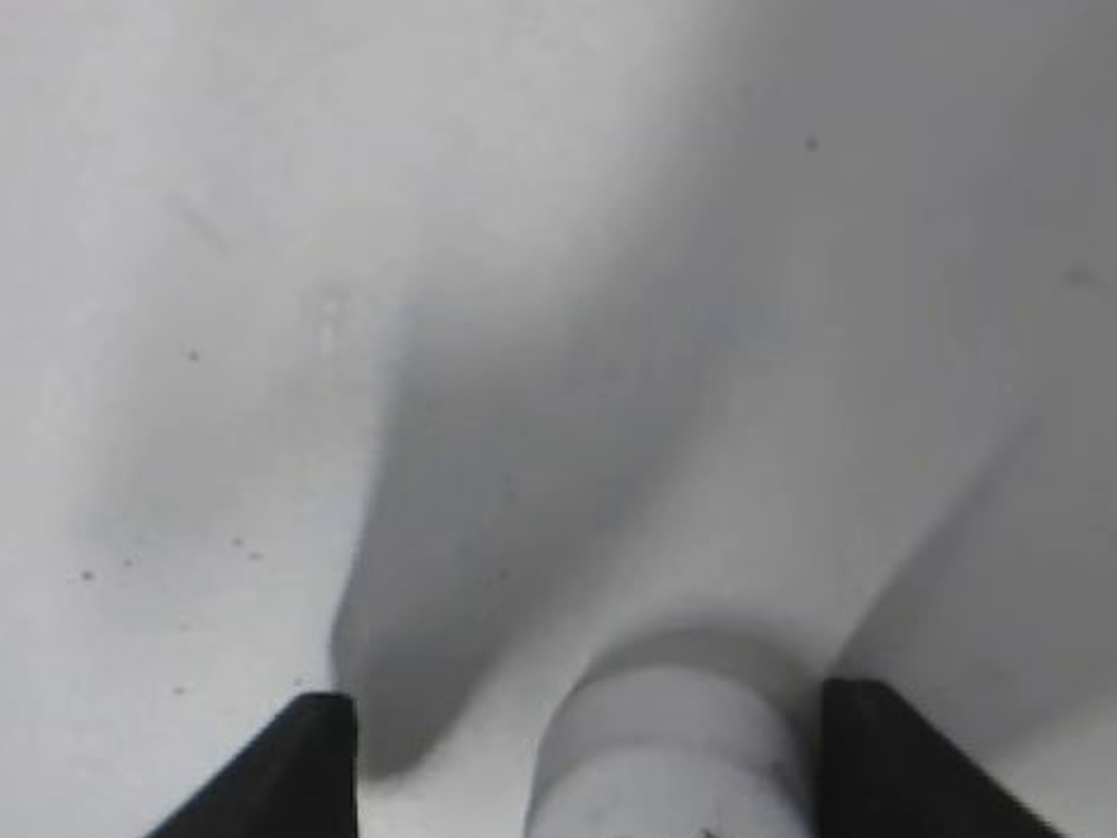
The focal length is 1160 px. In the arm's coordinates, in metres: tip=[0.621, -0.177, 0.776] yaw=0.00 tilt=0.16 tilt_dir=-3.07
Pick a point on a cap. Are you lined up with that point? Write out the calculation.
Cap: pixel (673, 829)
Going straight down, the gripper lands at: (590, 769)
Error right in the picture ≈ 0.010 m
Error up in the picture ≈ 0.003 m
Picture right, in the arm's axes = (cos(yaw), sin(yaw)) = (cos(0.00), sin(0.00)) = (1.000, 0.000)
Picture up, in the arm's axes = (-sin(yaw), cos(yaw)) = (0.000, 1.000)
Move = error right * picture right + error up * picture up = 0.010 * (1.000, 0.000) + 0.003 * (0.000, 1.000) = (0.010, 0.003) m
Goal = tip + move = (0.621, -0.177) + (0.010, 0.003) = (0.631, -0.174) m
Length of the move = sqrt(0.010^2 + 0.003^2) = 0.010 m
Lined up (within 0.02 m)? 0.010 < 0.02, so yes
